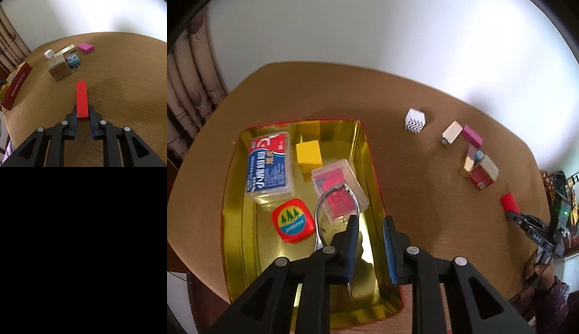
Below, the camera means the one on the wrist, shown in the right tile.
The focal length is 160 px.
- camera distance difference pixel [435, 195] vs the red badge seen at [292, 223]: 7 cm
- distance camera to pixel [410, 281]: 6 cm
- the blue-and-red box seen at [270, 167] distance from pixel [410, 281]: 18 cm
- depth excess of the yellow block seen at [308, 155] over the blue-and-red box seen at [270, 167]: 3 cm
